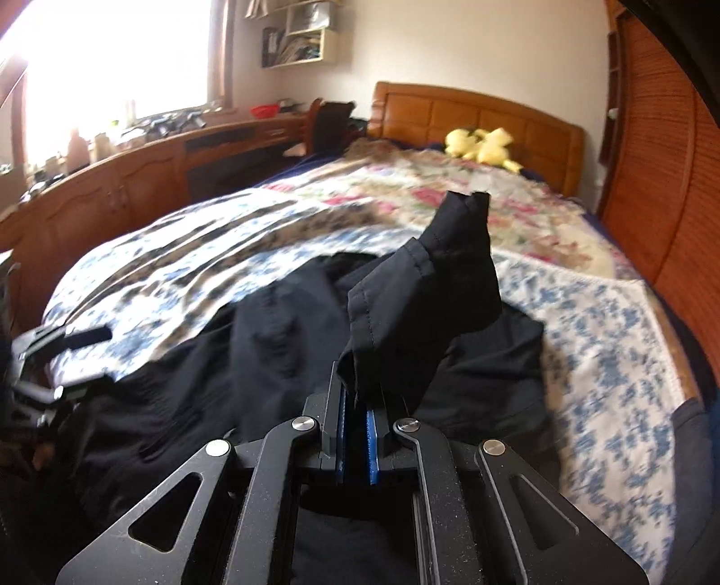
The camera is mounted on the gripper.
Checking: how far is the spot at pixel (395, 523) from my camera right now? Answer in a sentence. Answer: It's roughly 16.5 centimetres from the lens.
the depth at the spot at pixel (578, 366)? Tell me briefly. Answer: 30.9 centimetres.
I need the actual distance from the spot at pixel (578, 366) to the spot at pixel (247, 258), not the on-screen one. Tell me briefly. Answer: Roughly 60.9 centimetres.
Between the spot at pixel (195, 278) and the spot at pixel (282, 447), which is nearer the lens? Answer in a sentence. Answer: The spot at pixel (282, 447) is nearer the lens.
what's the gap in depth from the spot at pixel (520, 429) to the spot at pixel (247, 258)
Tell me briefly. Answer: Estimated 28.0 centimetres.
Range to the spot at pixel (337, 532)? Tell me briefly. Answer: Close to 15.6 centimetres.
